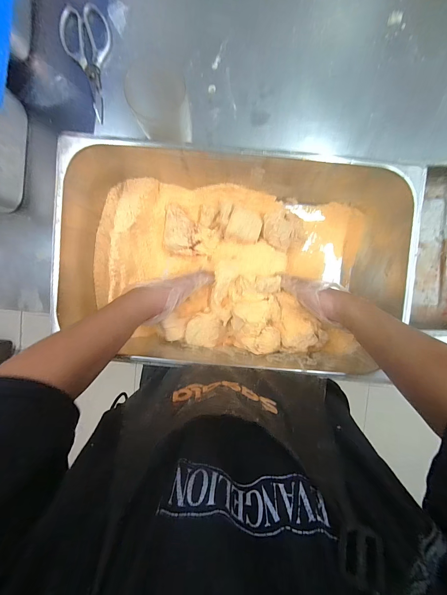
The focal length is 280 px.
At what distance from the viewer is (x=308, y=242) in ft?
1.80

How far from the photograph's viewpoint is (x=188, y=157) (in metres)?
0.42

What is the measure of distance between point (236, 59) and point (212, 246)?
0.36m

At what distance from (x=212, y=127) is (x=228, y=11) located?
0.21 m

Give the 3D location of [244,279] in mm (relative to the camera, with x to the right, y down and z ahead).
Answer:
(33, -29, 446)

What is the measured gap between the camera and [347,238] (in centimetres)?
54.3

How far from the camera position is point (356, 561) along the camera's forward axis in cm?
15.7

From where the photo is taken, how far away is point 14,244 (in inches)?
21.39

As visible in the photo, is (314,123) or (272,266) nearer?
(272,266)

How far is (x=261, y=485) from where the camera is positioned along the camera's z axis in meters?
0.20

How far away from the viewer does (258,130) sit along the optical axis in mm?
536

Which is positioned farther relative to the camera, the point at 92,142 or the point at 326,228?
the point at 326,228

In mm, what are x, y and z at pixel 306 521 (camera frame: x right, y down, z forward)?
(53, 144, 179)

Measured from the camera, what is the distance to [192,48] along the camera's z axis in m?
0.53

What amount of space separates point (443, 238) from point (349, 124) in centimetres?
28.8

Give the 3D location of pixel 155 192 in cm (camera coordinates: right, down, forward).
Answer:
(-12.4, -19.3, 51.0)

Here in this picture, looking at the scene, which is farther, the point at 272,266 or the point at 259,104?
the point at 259,104

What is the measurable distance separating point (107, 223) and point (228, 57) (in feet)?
1.28

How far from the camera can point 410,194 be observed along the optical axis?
0.40 m

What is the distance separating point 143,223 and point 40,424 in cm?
34.7

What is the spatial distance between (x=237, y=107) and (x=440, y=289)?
1.740 feet
